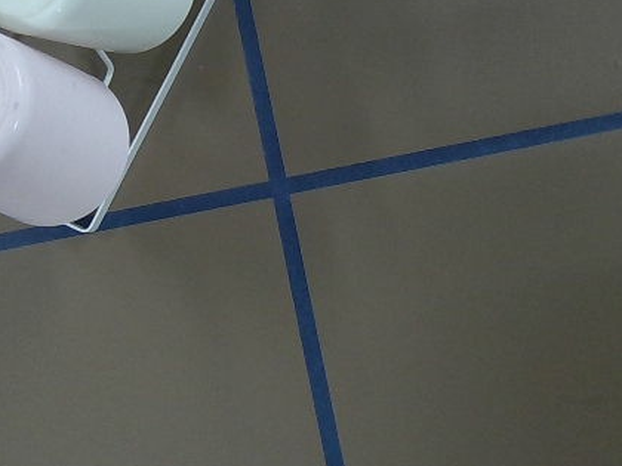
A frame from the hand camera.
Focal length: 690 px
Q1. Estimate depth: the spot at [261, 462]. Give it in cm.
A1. 39.5 centimetres

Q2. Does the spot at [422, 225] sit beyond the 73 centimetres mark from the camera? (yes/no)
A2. no

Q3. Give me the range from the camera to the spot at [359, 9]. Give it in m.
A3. 0.402 metres

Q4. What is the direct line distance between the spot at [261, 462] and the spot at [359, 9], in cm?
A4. 26.7 centimetres

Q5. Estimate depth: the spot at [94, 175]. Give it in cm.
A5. 28.7 centimetres

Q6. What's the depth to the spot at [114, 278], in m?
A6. 0.392 metres

